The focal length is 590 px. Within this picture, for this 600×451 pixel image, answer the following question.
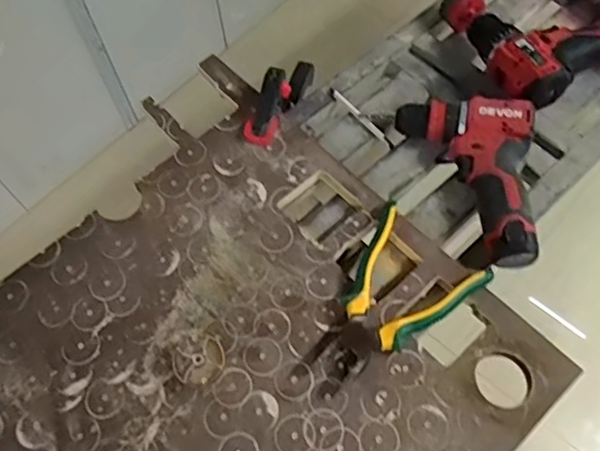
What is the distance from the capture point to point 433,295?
598mm

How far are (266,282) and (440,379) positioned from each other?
189 millimetres

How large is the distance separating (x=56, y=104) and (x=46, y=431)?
1.233 m

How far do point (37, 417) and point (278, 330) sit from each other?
0.758 feet

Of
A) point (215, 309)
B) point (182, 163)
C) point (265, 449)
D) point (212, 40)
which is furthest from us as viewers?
point (212, 40)

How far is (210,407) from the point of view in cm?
53.5

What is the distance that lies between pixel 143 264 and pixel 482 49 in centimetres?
46.7

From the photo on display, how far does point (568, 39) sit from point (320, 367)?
0.460 metres

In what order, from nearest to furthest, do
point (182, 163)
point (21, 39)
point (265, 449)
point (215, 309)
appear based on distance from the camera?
point (265, 449) → point (215, 309) → point (182, 163) → point (21, 39)

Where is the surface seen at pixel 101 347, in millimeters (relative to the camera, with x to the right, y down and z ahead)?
(-189, 116, 563)

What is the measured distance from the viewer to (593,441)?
4.299 feet

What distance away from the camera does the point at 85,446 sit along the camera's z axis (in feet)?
1.714

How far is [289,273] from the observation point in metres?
0.593

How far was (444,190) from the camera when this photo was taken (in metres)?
0.657

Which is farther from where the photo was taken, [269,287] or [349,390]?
[269,287]

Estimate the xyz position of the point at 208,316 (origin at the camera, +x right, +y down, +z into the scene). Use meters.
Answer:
(-0.089, 0.088, 0.573)

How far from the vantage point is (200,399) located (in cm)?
53.8

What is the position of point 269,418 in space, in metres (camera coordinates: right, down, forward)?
(-0.028, 0.173, 0.529)

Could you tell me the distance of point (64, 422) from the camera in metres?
0.532

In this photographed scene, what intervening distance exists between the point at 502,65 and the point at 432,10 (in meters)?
0.140

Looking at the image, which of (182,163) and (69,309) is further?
(182,163)

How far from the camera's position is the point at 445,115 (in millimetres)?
654

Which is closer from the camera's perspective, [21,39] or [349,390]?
[349,390]
